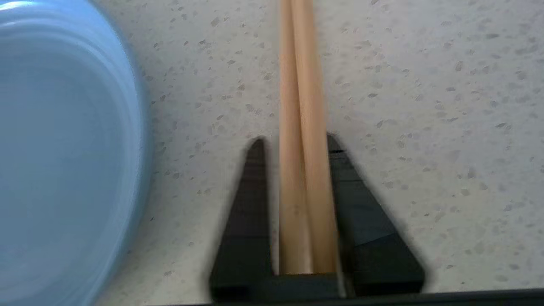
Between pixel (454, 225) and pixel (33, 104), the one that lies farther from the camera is pixel (33, 104).
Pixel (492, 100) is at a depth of 4.9 inches.
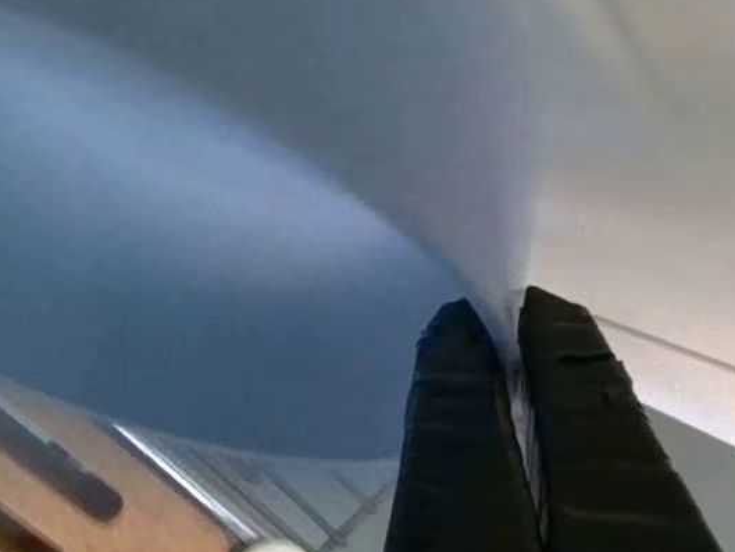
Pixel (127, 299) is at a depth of 7.5 inches.
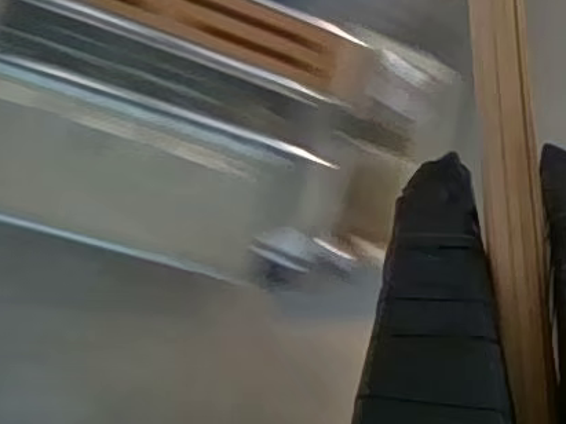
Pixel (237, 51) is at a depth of 26.3 inches.
